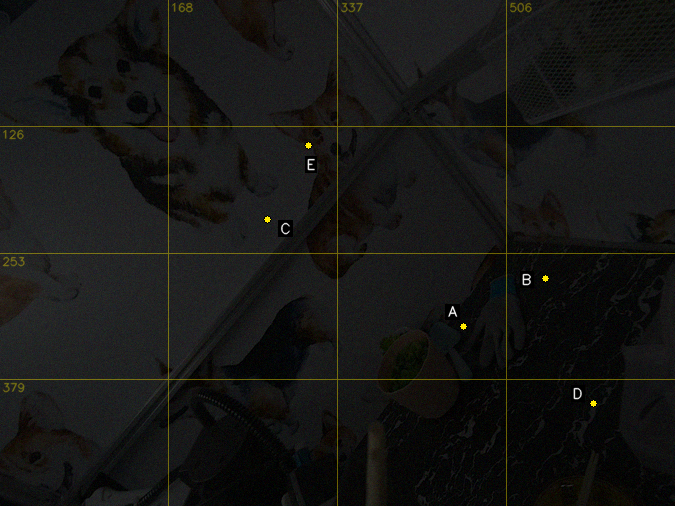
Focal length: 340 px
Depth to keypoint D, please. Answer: Roughly 43.2 centimeters
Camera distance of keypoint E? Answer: Roughly 74.6 centimeters
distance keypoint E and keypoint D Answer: Roughly 66.6 centimeters
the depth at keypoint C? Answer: Roughly 73.7 centimeters
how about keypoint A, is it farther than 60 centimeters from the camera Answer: Yes
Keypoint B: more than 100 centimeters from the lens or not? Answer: No
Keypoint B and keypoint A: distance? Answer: Roughly 20.3 centimeters
